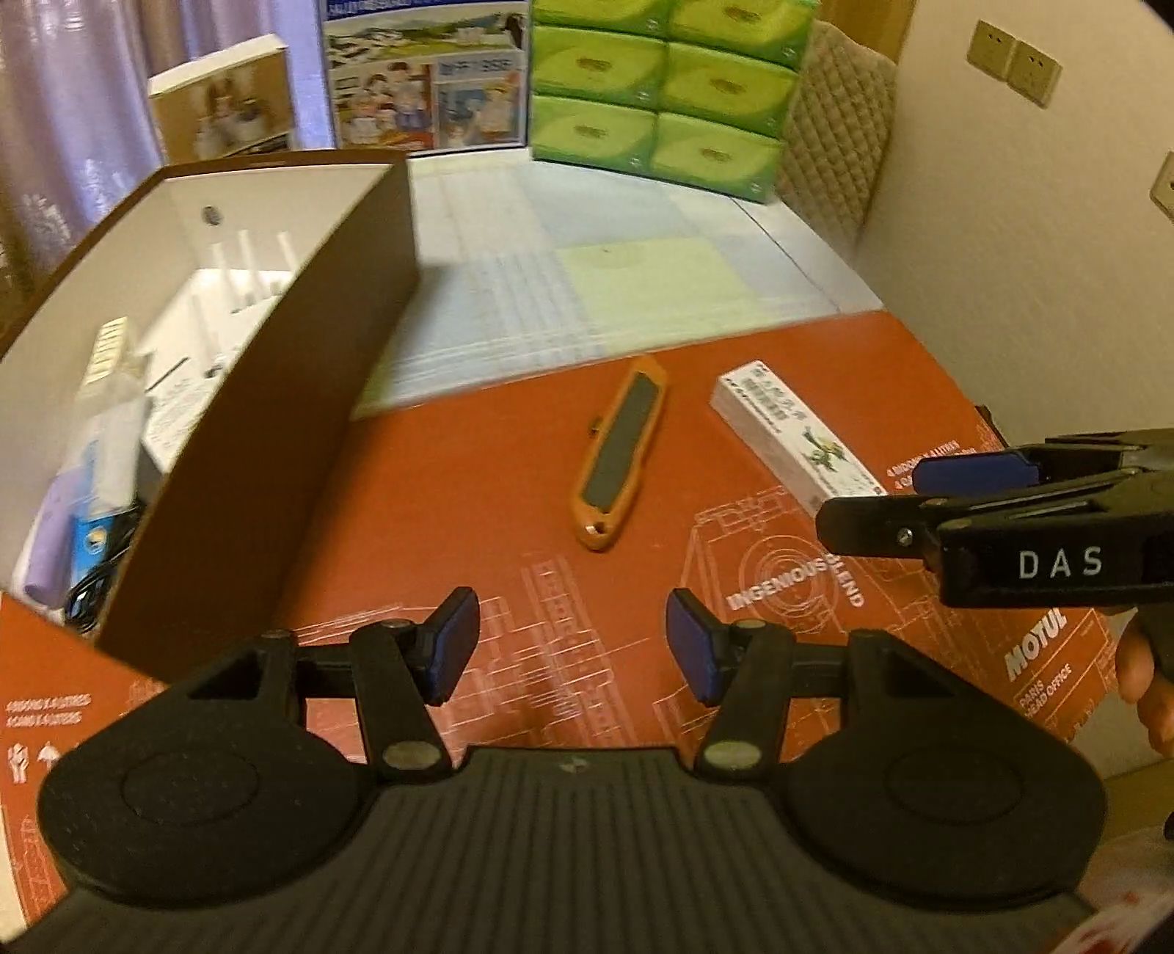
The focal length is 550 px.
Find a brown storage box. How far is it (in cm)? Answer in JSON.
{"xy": [202, 577], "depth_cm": 18.5}
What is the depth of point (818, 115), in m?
0.660
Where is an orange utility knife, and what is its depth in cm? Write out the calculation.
Position in the image: (609, 478)
Edge pixels: (591, 443), (643, 460)
Apparent span = sqrt((643 - 591)^2 + (460 - 443)^2) = 55 px
Physical span: about 3.1 cm
Depth = focal length * physical span / apparent span = 550 * 3.1 / 55 = 31.0 cm
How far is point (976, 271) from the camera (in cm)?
70.1
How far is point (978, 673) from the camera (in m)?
0.250
